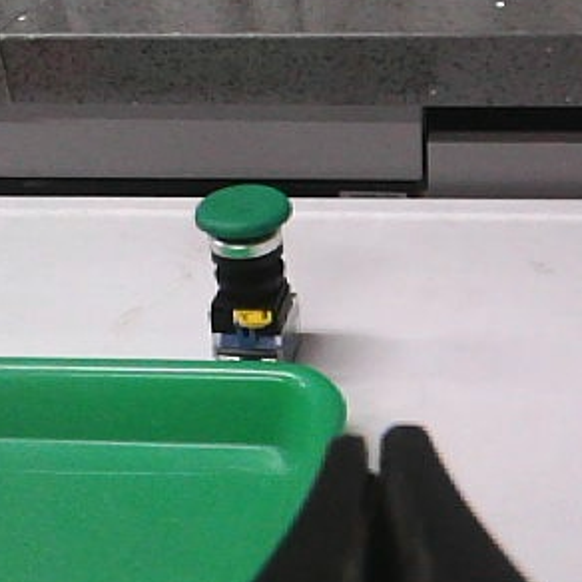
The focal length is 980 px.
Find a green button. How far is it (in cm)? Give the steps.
Position in the image: (244, 212)
Opposite edges: (196, 212), (290, 212)
Apparent size = 290 − 196 = 94 px
Actual size ≈ 3.7 cm
Distance = focal length × actual size / apparent size = 980 × 3.7 / 94 = 38.6 cm
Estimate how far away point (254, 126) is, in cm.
55.0
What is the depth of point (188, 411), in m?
0.378
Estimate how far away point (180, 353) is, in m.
0.435
